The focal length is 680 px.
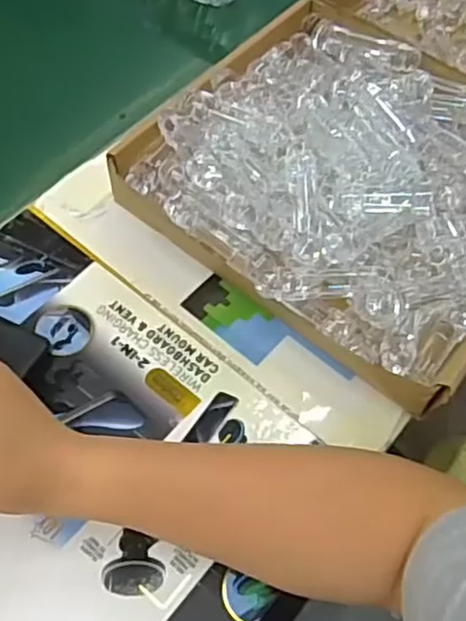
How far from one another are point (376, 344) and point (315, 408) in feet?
0.216

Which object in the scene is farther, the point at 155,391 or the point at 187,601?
the point at 155,391

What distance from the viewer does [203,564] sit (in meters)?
0.420

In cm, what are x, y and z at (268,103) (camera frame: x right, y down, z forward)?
(3.0, -17.0, 55.1)

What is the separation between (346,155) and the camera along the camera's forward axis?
49.7 centimetres

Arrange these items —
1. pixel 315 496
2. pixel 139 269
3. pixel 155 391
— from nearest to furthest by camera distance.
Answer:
pixel 315 496, pixel 155 391, pixel 139 269

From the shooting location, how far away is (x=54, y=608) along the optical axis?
1.315 feet

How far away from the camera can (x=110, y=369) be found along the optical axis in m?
0.484

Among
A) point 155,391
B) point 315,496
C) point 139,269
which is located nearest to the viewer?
point 315,496

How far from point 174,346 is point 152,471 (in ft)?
0.403

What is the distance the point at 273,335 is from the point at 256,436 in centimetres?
7.9

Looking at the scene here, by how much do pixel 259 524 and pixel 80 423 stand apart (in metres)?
0.144

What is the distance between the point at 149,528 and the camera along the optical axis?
39.2 cm

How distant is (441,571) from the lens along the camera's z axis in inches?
13.26

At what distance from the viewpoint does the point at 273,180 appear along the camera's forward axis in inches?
19.35

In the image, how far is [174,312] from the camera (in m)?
0.508

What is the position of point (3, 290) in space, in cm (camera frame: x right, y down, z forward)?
(-17.3, -1.5, 51.1)

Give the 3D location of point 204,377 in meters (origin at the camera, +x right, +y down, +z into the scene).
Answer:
(-0.020, 0.048, 0.486)

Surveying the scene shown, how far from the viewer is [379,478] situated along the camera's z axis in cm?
39.3

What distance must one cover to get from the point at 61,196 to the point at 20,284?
0.085m

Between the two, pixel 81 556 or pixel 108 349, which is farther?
pixel 108 349

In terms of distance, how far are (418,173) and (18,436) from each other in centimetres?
32.3

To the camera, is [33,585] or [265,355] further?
[265,355]
